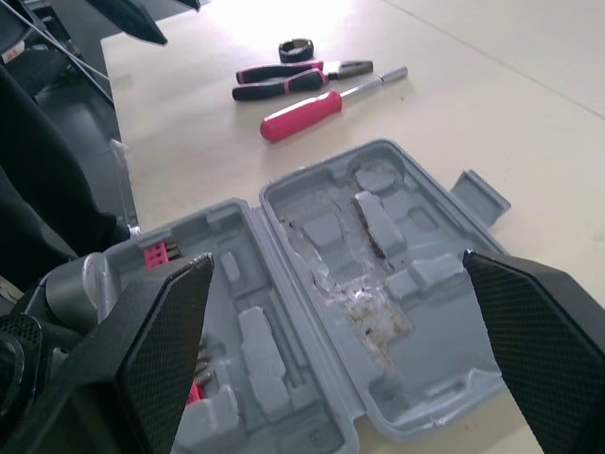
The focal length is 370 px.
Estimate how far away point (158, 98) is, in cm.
44.8
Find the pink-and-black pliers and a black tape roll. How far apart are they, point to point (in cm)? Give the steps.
Pink-and-black pliers: at (305, 76), depth ~ 39.8 cm
Black tape roll: at (295, 51), depth ~ 45.5 cm
Difference across the image ~ 5.5 cm
Depth difference = 45.5 - 39.8 = 5.7 cm
Straight-line distance = sqrt(difference across the image**2 + depth difference**2) = sqrt(5.5**2 + 5.7**2) = 7.9 cm
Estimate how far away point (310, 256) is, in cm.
26.2
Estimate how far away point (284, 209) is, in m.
0.30
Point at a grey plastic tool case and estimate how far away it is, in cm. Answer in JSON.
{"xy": [343, 316], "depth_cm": 21.9}
